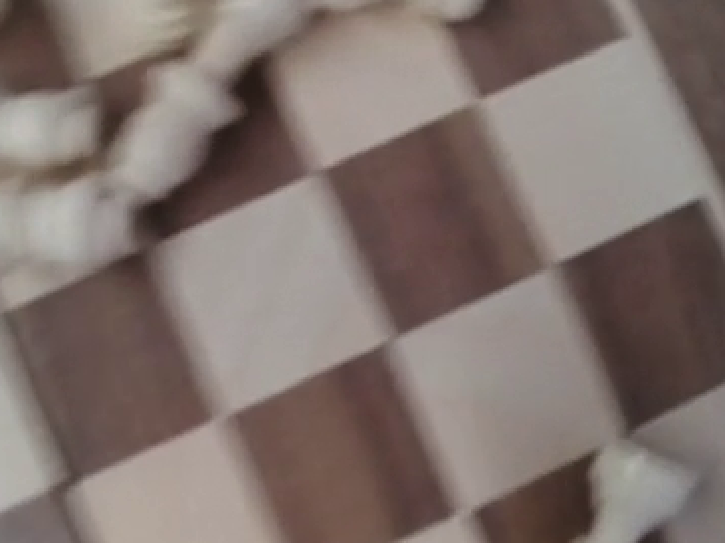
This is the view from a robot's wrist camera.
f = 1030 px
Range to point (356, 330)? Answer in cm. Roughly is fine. The camera is 17 cm from point (356, 330).
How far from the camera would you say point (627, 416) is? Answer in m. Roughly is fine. That's 0.17 m.
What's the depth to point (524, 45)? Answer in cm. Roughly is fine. Roughly 18 cm from the viewpoint.
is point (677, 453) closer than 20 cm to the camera yes
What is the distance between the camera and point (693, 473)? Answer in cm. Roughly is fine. I'd estimate 17 cm.
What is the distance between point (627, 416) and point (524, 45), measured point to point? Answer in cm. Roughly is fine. Around 7 cm, point to point.
